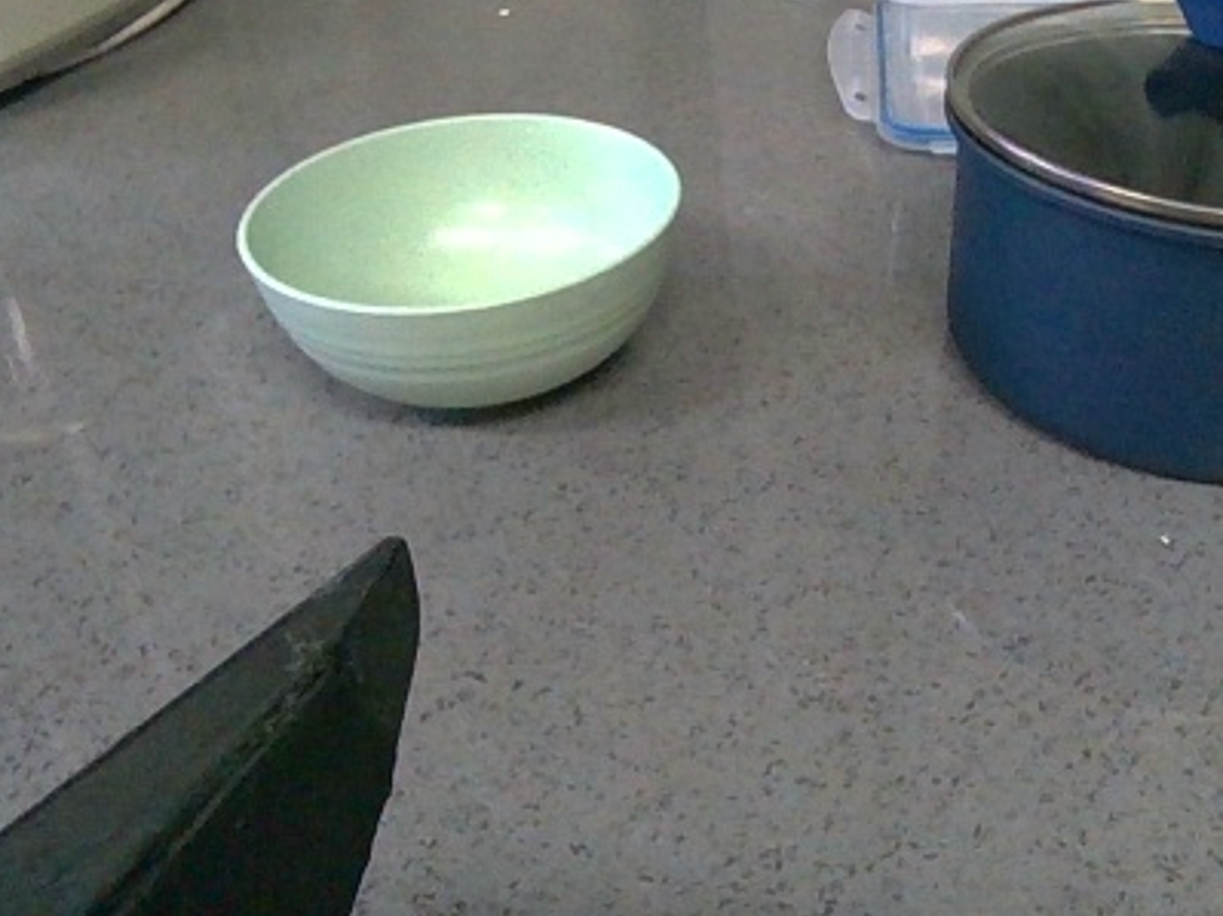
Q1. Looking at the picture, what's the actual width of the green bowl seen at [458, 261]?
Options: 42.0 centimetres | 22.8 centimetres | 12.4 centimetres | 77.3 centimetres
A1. 12.4 centimetres

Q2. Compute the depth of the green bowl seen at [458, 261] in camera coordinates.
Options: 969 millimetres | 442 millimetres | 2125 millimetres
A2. 442 millimetres

